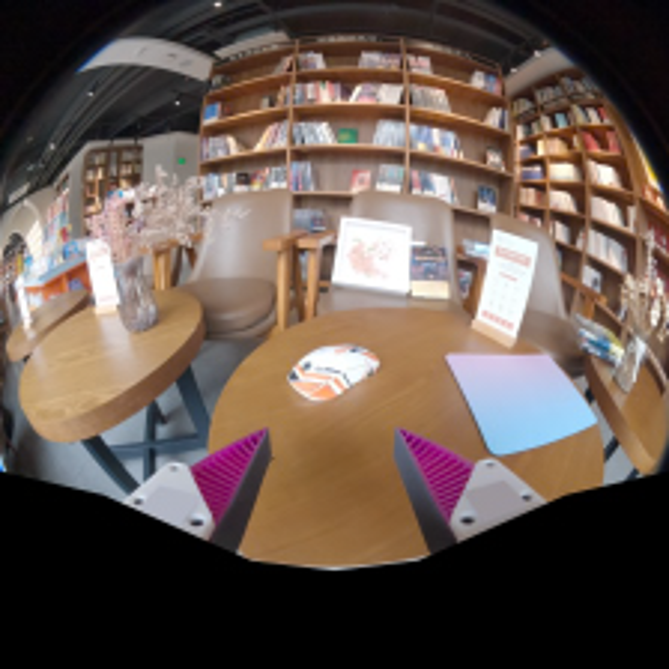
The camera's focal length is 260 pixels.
[INFO] point 380,542 depth estimate (millimeters): 157
[INFO] nearer the camera, point 330,383 or point 446,129: point 330,383
[INFO] point 330,383–point 327,458 distance (millimeters): 98
[INFO] farther from lens, point 255,353 or point 539,428: point 255,353
[INFO] point 327,458 distance from viewpoint (millimeters): 238
